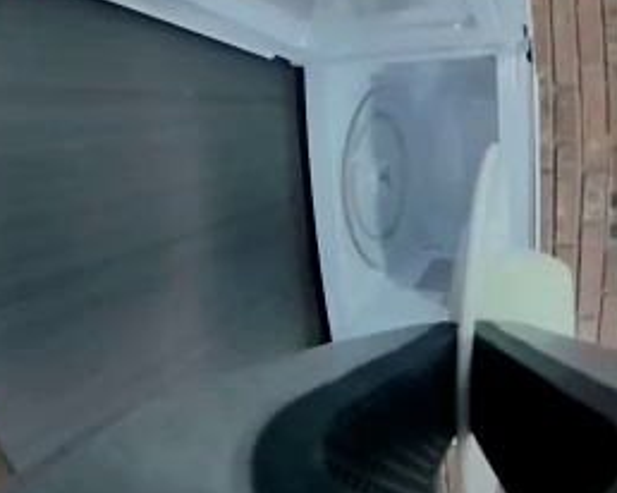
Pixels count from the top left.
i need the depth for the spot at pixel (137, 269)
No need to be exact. approximately 29 cm
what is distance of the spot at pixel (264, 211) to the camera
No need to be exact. approximately 39 cm
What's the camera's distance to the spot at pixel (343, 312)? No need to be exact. approximately 46 cm
